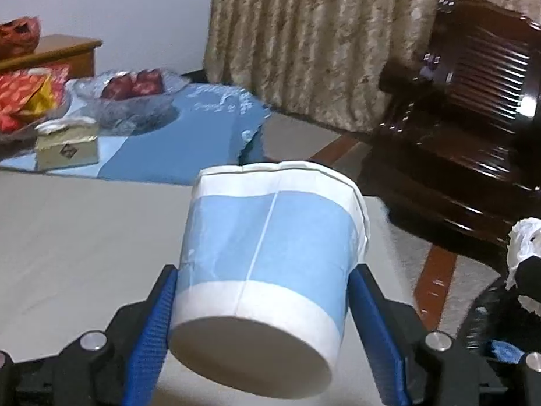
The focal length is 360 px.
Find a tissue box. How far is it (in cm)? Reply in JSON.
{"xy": [64, 144], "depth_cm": 53.9}
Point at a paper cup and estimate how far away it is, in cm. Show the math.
Pixel: (275, 239)
Edge pixels: (180, 258), (346, 290)
Size in the image = √((346 − 180)² + (290 − 258)²) = 169 px
Real size ≈ 5.2 cm
Depth = focal length × real size ÷ size in the image = 360 × 5.2 ÷ 169 = 11.1 cm
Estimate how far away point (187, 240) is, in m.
0.115
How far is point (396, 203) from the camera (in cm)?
134.5
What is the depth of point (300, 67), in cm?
223.1
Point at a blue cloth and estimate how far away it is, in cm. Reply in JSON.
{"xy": [220, 120], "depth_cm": 81.8}
